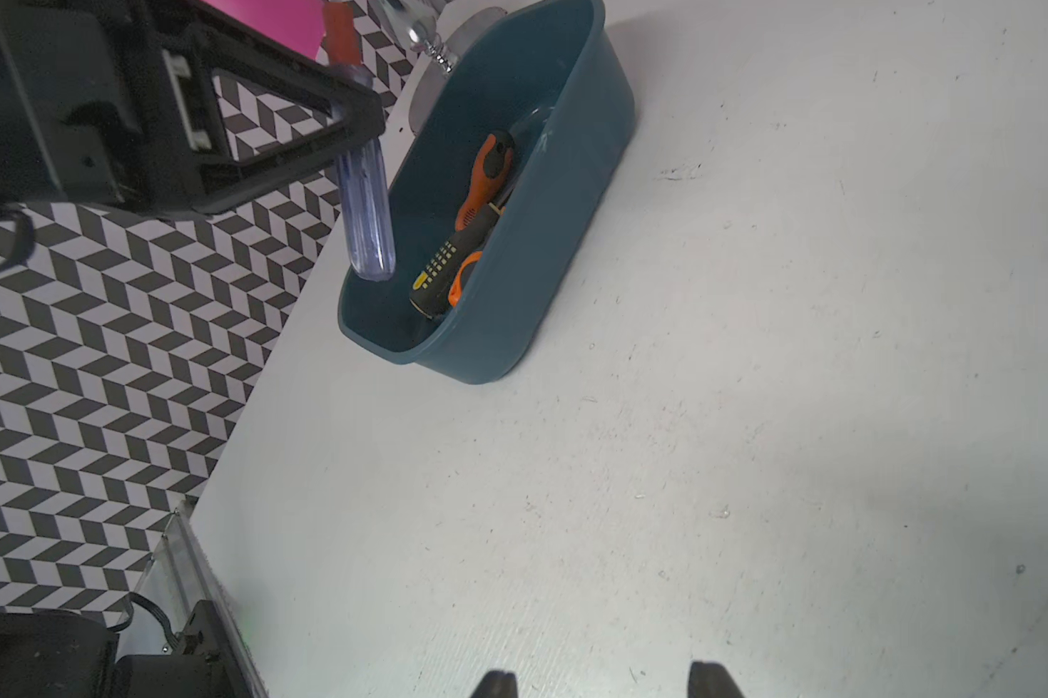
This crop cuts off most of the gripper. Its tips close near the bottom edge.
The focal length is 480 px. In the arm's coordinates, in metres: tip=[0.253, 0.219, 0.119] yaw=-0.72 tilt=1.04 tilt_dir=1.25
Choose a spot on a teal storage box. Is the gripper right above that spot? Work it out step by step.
Teal storage box: pixel (543, 61)
Spot straight below the gripper: (746, 674)
Error right in the picture ≈ -0.077 m
Error up in the picture ≈ 0.373 m
Picture right, in the arm's axes = (cos(yaw), sin(yaw)) = (cos(-0.72), sin(-0.72)) = (0.752, -0.659)
Picture up, in the arm's axes = (-sin(yaw), cos(yaw)) = (0.659, 0.752)
Move = error right * picture right + error up * picture up = -0.077 * (0.752, -0.659) + 0.373 * (0.659, 0.752) = (0.188, 0.331) m
Target = tip + move = (0.253, 0.219) + (0.188, 0.331) = (0.441, 0.550) m
Length of the move = sqrt(0.188^2 + 0.331^2) = 0.381 m
Lined up (within 0.02 m)? 0.381 >= 0.02, so no
